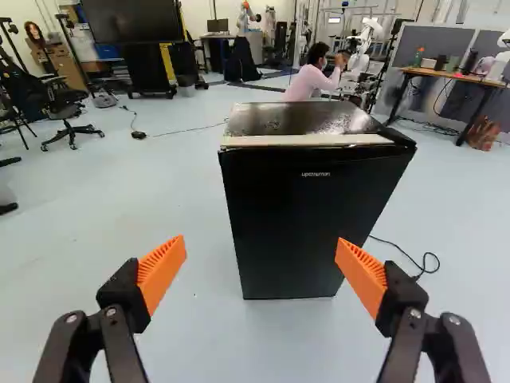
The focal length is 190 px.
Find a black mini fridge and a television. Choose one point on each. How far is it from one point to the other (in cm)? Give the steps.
Black mini fridge: pixel (307, 224), depth ~ 59.3 cm
Television: pixel (131, 20), depth ~ 281.2 cm
Offset across the image ~ 357.1 cm
Depth offset = 281.2 - 59.3 = 221.9 cm
Total distance = sqrt(offset across the image**2 + depth offset**2) = sqrt(357.1**2 + 221.9**2) = 420.4 cm
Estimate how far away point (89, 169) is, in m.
1.855
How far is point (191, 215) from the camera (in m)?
1.363
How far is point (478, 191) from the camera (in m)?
1.623
